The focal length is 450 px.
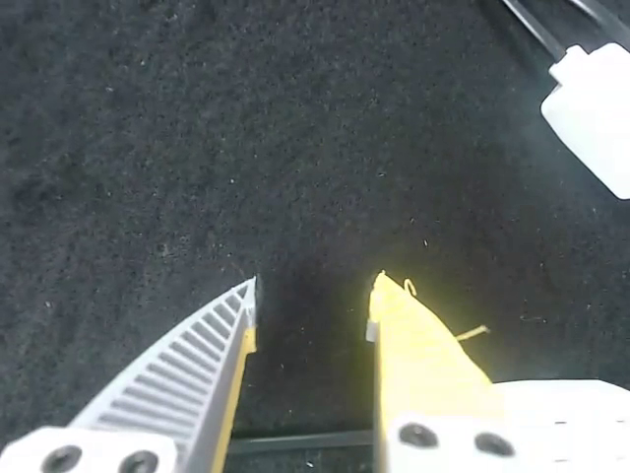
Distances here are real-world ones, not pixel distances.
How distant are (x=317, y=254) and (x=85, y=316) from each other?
73 millimetres

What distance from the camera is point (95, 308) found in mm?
134

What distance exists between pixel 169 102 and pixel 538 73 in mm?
128

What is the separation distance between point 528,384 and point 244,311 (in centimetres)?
10.3

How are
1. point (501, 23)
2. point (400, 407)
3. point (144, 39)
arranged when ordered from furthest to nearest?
point (501, 23) → point (144, 39) → point (400, 407)

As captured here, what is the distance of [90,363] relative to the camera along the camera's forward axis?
134 mm

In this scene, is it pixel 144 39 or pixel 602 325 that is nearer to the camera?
pixel 144 39

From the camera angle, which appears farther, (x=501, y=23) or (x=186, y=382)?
(x=501, y=23)

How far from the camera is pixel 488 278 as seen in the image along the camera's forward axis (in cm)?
15.6

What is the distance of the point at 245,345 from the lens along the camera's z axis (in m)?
0.11

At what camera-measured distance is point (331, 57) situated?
0.15 meters

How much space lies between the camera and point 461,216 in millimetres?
155

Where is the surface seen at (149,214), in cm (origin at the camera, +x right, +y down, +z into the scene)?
(-4.7, -0.5, 13.7)

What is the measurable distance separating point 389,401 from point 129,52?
0.12 metres

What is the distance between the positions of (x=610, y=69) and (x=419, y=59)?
60mm

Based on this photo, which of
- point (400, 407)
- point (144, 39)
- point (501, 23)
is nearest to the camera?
point (400, 407)

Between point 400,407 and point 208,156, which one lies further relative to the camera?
point 208,156

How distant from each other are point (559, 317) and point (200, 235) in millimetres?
129

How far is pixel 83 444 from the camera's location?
70mm

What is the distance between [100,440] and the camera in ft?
0.23

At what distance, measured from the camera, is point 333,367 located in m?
0.15

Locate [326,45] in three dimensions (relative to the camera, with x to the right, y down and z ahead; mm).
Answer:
(7, -60, 147)

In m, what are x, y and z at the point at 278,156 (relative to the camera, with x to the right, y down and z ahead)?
(-0.008, -0.024, 0.144)
